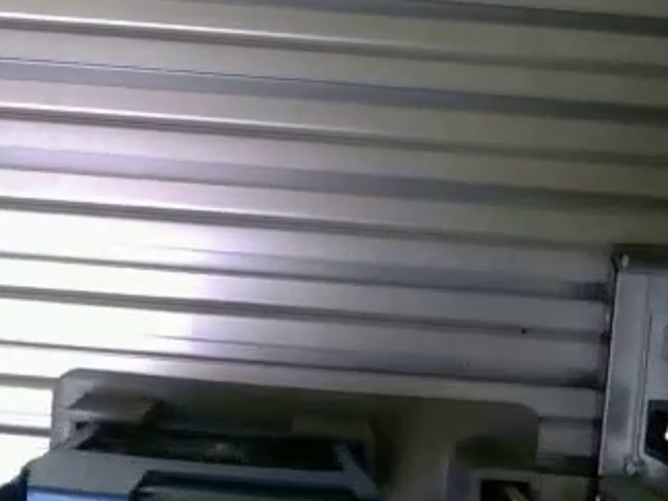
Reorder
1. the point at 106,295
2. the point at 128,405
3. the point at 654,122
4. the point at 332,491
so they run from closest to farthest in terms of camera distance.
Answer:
the point at 332,491 < the point at 128,405 < the point at 106,295 < the point at 654,122

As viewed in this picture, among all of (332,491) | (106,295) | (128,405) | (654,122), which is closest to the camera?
(332,491)

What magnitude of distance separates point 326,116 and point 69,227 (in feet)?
0.412

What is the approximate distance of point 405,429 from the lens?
36.6 cm

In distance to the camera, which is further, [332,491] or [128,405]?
[128,405]

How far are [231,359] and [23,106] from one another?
5.79 inches

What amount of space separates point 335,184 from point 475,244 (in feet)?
0.224

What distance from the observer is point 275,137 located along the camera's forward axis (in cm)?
36.7

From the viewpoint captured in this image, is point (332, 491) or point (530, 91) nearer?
point (332, 491)

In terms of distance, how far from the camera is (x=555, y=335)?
37.6 centimetres

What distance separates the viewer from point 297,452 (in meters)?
0.300

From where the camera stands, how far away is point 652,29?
1.255 feet

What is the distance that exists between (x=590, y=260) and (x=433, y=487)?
4.87 inches

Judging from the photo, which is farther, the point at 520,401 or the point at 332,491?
the point at 520,401

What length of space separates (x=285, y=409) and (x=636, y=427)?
0.153 metres

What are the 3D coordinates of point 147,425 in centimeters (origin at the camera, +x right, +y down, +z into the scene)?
(-7.6, 7.1, 32.2)

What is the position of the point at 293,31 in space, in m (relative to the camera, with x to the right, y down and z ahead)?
(-0.018, -0.097, 0.369)

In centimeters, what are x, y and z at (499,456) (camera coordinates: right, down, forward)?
(7.3, 9.2, 36.3)

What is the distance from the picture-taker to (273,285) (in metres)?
0.365

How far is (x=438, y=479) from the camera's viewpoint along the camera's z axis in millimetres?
365

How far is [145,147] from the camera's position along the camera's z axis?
14.26 inches

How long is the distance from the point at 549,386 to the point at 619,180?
0.097 meters

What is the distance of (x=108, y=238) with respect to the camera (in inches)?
14.15
